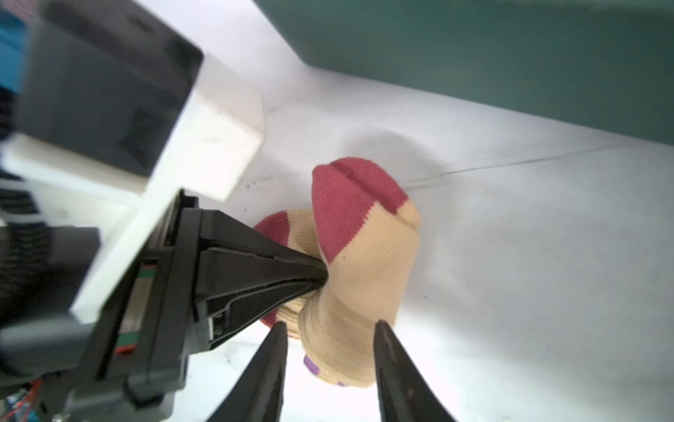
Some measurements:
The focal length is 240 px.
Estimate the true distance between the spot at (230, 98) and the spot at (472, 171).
0.14 metres

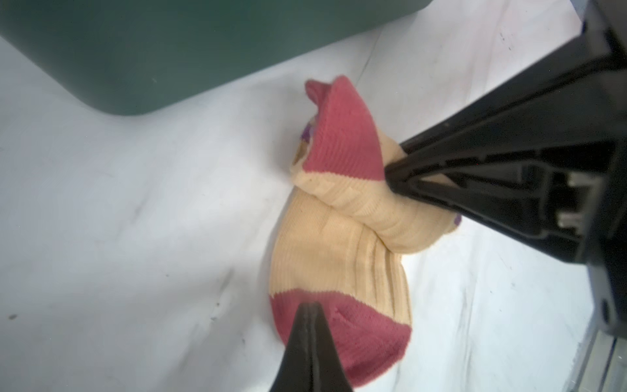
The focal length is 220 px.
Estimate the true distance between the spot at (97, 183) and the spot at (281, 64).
0.12 metres

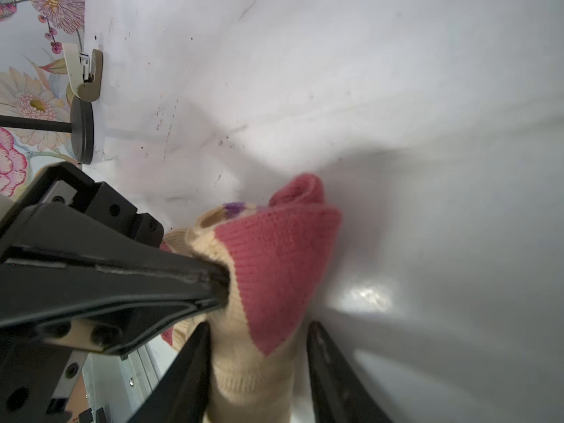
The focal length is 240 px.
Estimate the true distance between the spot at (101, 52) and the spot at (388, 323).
0.43 metres

